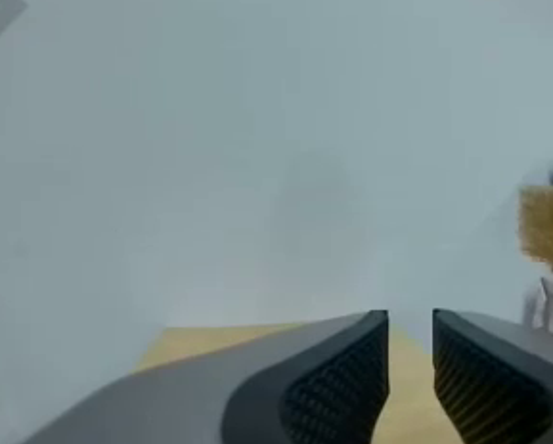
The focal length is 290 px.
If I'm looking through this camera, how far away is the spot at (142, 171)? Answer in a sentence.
The estimated depth of the spot at (142, 171) from the camera is 30.6 in.
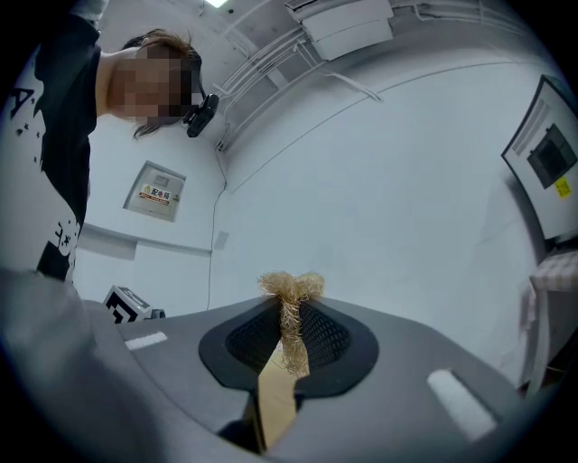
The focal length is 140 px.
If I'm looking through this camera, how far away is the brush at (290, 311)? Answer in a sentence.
The estimated depth of the brush at (290, 311) from the camera is 3.7 in.
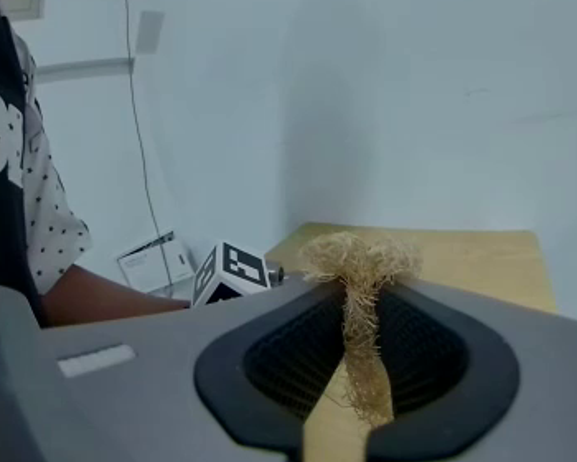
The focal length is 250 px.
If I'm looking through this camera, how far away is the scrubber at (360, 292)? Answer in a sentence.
The estimated depth of the scrubber at (360, 292) from the camera is 4.3 in.
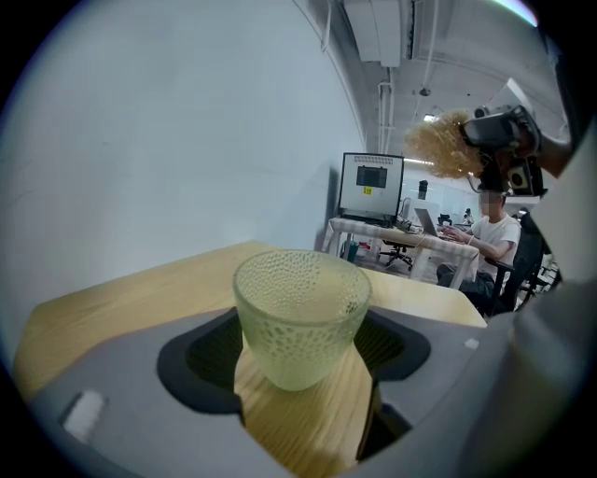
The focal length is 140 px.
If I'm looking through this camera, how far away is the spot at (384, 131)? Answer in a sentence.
The estimated depth of the spot at (384, 131) from the camera is 96.4 in.
